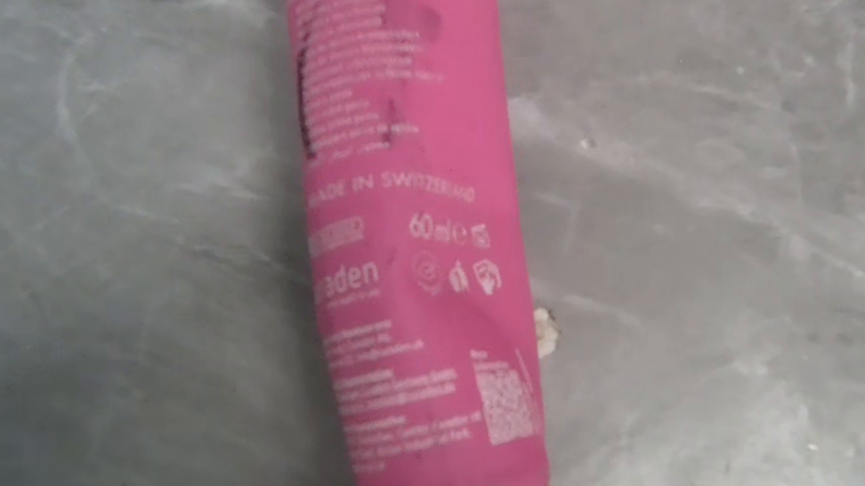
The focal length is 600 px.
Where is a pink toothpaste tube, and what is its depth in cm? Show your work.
Location: (409, 210)
Edge pixels: (308, 241), (520, 221)
Apparent size = √((520 − 308)² + (241 − 221)²) = 213 px
True size ≈ 3.3 cm
Distance from the camera = focal length × true size ÷ apparent size = 600 × 3.3 ÷ 213 = 9.3 cm
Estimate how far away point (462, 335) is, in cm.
8.9
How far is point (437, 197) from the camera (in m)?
0.09
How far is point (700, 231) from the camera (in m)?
0.12
